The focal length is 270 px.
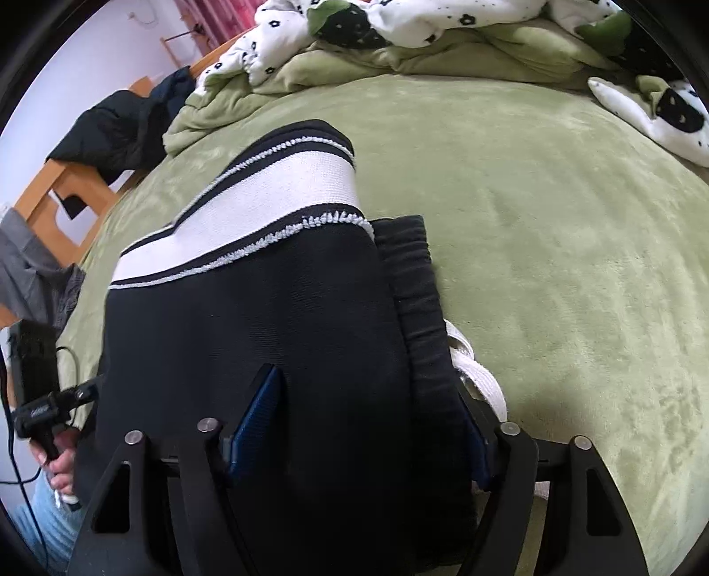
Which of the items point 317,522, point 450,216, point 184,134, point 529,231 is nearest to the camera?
point 317,522

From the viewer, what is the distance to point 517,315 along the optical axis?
124 millimetres

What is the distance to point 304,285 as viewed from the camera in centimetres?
13.4

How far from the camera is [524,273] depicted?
133mm

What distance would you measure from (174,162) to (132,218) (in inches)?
8.55

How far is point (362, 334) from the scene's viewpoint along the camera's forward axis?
11.7 centimetres

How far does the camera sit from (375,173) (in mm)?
219

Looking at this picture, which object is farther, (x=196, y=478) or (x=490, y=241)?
(x=490, y=241)

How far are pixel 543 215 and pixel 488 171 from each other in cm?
6.1

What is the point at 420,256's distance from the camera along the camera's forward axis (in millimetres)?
141

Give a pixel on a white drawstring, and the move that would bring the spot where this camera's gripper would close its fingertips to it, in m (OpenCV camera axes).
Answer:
(479, 377), offset (0.051, -0.004, -0.022)

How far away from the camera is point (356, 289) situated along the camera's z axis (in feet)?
0.413

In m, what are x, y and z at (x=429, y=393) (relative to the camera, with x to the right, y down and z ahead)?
(0.028, 0.037, 0.103)

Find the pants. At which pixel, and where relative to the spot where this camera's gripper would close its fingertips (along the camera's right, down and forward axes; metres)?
[265, 319], offset (-0.051, -0.027, 0.011)

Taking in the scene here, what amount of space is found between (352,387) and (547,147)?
26.2 cm

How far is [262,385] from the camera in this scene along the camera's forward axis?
0.337 ft

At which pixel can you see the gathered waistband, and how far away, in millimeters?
(416,301), 127 millimeters

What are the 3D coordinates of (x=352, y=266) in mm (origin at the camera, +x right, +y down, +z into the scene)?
(-3, -17, 130)

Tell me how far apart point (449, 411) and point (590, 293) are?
107 mm

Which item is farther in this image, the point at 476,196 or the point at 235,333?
the point at 476,196
